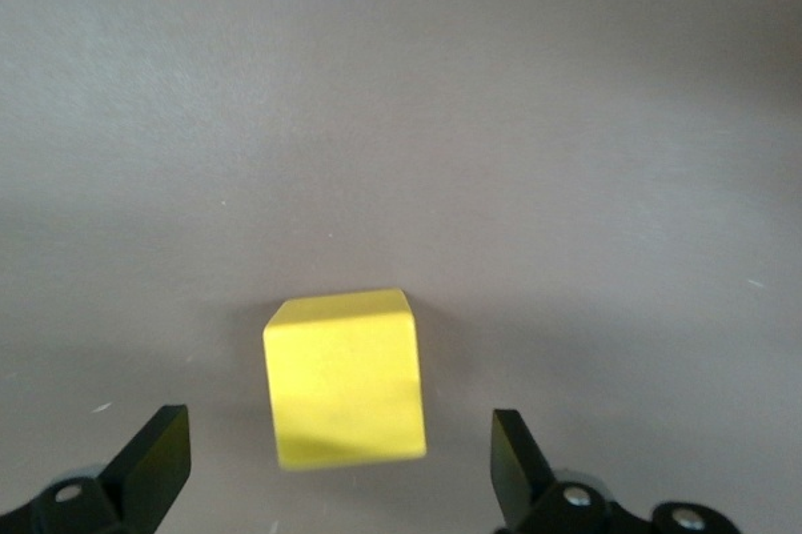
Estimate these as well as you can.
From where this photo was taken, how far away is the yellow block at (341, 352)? ~6.7 inches
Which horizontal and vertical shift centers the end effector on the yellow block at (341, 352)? left 0.1 inches, up 0.8 inches
